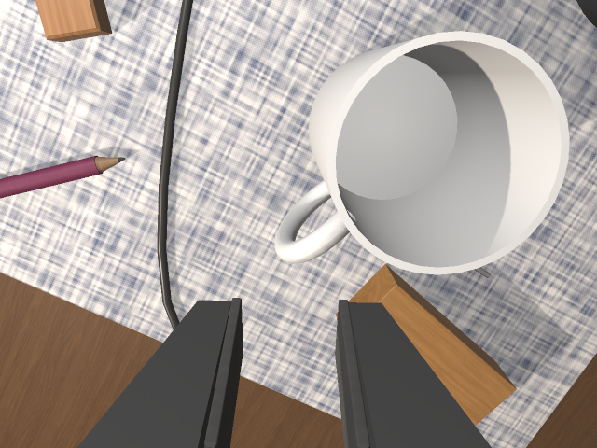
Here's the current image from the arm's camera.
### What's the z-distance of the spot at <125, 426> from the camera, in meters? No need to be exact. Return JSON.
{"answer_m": 0.06}

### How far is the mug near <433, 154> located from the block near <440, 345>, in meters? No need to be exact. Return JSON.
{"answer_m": 0.11}

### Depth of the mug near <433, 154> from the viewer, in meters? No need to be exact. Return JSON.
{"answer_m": 0.29}

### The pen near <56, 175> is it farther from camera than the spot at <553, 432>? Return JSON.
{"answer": false}

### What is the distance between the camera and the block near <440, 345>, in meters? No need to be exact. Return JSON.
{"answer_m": 0.30}

